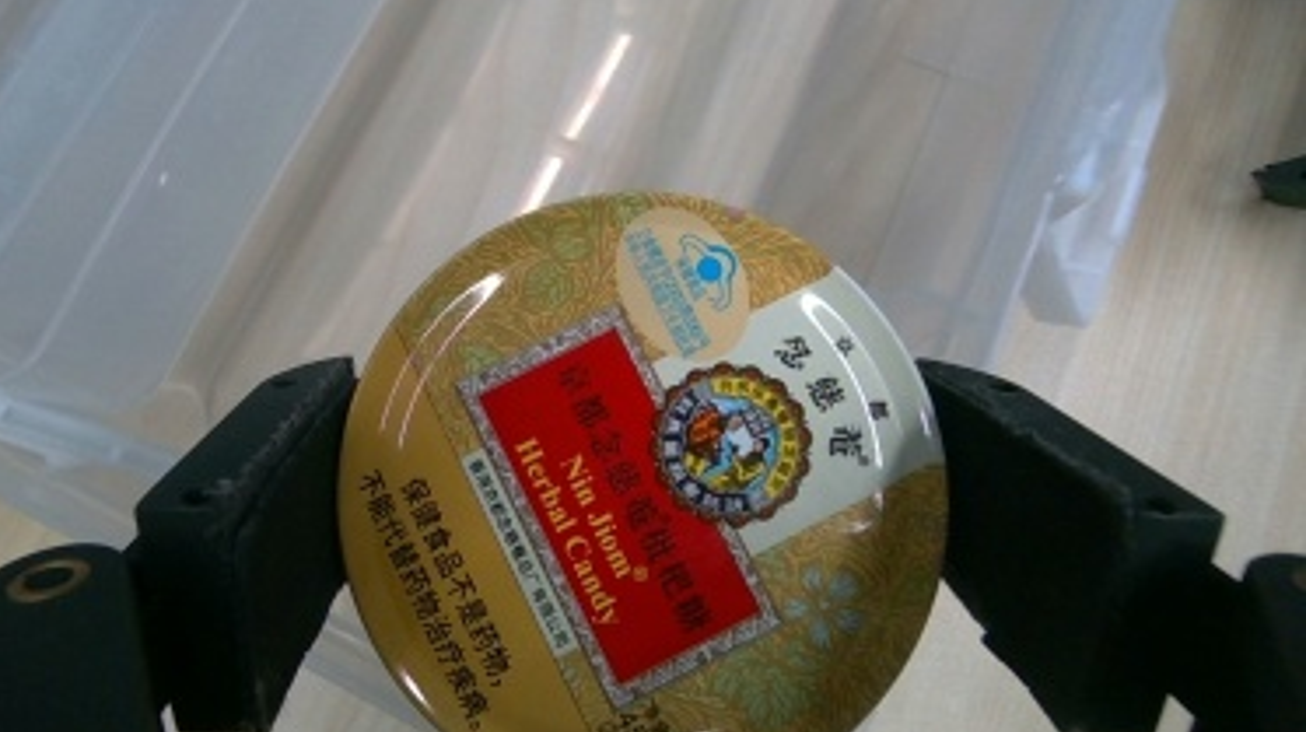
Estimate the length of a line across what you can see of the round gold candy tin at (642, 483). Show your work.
Physical span ≈ 6.6 cm
Endpoints: (341, 483), (943, 483)
Span in pixels = 943 - 341 = 602 px
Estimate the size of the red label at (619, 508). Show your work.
Physical span ≈ 3.4 cm
Endpoints: (546, 361), (689, 646)
Span in pixels = √((689 - 546)² + (646 - 361)²) = 319 px
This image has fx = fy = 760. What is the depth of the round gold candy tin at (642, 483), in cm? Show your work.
Depth = focal length × physical span / span in pixels = 760 × 6.6 / 602 = 8.3 cm
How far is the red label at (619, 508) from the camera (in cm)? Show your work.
Depth = focal length × physical span / span in pixels = 760 × 3.4 / 319 = 8.1 cm
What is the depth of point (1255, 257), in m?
0.229
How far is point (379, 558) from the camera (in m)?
0.084
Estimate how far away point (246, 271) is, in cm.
25.3
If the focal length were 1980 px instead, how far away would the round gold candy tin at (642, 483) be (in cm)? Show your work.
Depth = focal length × physical span / span in pixels = 1980 × 6.6 / 602 = 21.7 cm
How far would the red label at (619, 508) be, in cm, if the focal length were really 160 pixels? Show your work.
Depth = focal length × physical span / span in pixels = 160 × 3.4 / 319 = 1.7 cm
